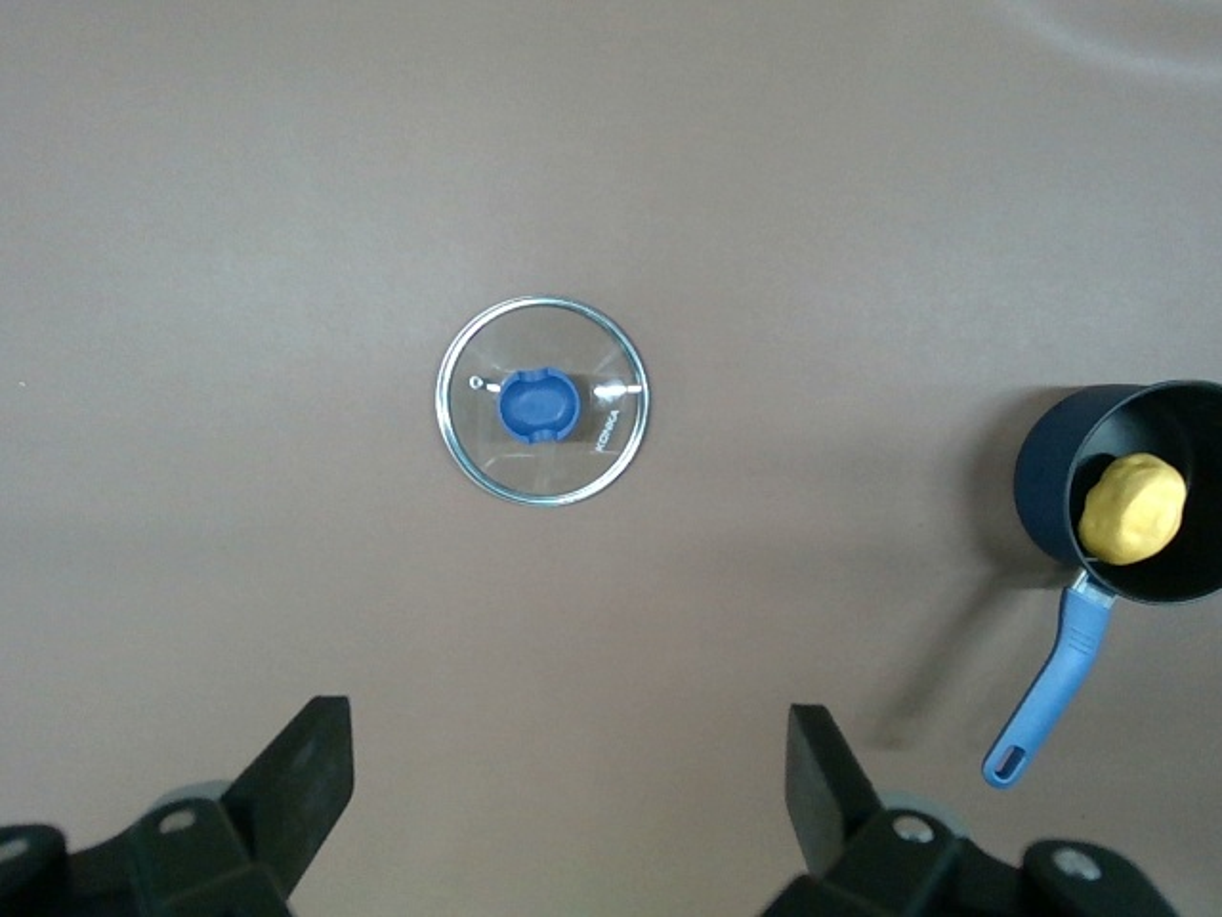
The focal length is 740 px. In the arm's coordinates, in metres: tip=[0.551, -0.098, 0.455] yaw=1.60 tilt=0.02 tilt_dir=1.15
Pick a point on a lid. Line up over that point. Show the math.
Lid: pixel (541, 381)
Going straight down, the gripper lands at: (597, 488)
Gap right in the image ≈ -0.039 m
Gap up in the image ≈ 0.089 m
Image right, in the arm's axes = (cos(yaw), sin(yaw)) = (cos(1.60), sin(1.60)) = (-0.029, 1.000)
Image up, in the arm's axes = (-sin(yaw), cos(yaw)) = (-1.000, -0.029)
Move = gap right · image right + gap up · image up = -0.039 · (-0.029, 1.000) + 0.089 · (-1.000, -0.029) = (-0.088, -0.042) m
New position = tip + move = (0.551, -0.098) + (-0.088, -0.042) = (0.463, -0.140) m
Length of the move = √((-0.088)² + (-0.042)²) = 0.098 m
Lined up to begin with (within 0.02 m)? 0.098 ≥ 0.02, so no
